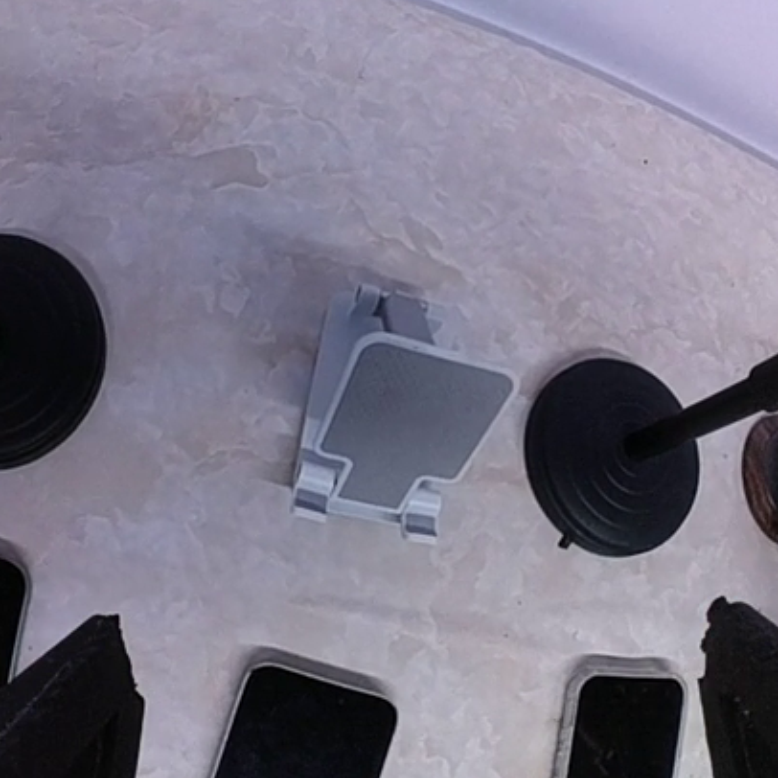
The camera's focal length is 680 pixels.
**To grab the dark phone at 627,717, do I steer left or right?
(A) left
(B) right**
B

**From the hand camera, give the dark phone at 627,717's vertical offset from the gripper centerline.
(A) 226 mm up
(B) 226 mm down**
B

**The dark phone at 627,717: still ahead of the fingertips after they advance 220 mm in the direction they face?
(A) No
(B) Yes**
A

